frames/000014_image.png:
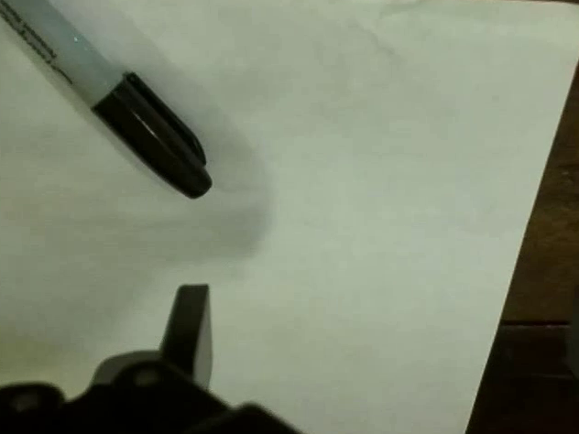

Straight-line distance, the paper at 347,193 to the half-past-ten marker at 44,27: 12.7 cm.
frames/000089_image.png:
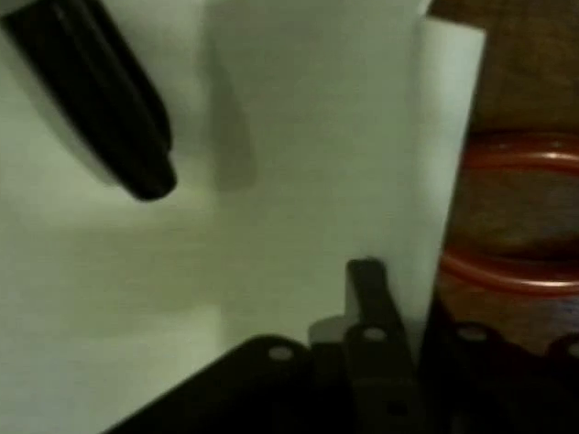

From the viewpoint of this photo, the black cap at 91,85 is 13.1 cm away.
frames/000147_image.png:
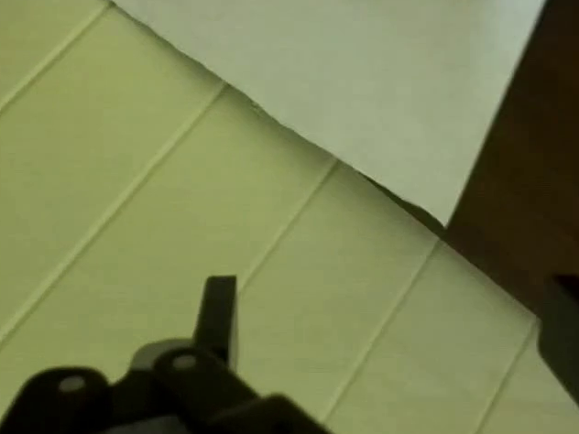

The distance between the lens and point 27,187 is 32.2 cm.
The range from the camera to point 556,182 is 29.3 cm.
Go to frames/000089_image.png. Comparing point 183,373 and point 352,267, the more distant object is point 183,373.
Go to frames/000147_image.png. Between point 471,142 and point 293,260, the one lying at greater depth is point 293,260.
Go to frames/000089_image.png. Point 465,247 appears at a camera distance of 18.9 cm.
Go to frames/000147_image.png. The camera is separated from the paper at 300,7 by 28.7 cm.
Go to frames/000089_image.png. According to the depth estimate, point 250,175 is 16.8 cm from the camera.
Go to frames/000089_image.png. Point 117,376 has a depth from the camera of 20.0 cm.
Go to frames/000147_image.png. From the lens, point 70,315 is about 31.0 cm away.
